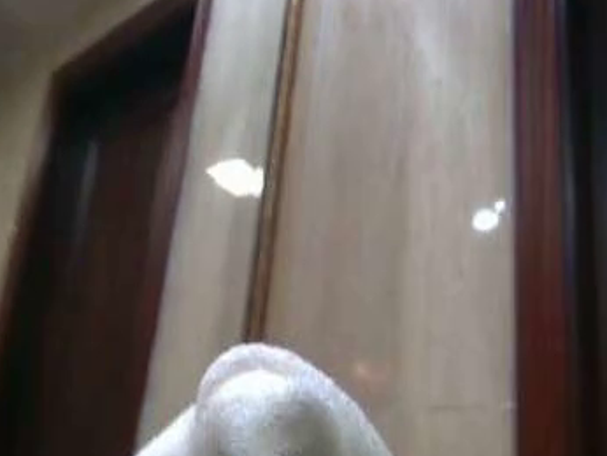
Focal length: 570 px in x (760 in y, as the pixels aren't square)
1. At what distance from the camera does the spot at pixel (458, 386) appear? Report lengths in cm.
82.6 cm
2. How much farther off is the spot at pixel (174, 156) than the spot at pixel (358, 132)? Report lengths in cm.
30.4 cm
3. How far is the spot at pixel (185, 363) from the spot at pixel (174, 156)? Report lengths in cm.
45.1 cm
4. The spot at pixel (128, 306) — depth? Report lengths in cm.
143.1 cm
5. Does the spot at pixel (185, 363) appear deeper in the image than the spot at pixel (160, 72)?
no
6. Tell me how far into the scene the spot at pixel (593, 183) sits, measured from the camera. Report lengths in cm.
92.8 cm
7. Now find how far the spot at pixel (160, 72) is from the spot at pixel (128, 306). Report lengths in cm.
59.8 cm
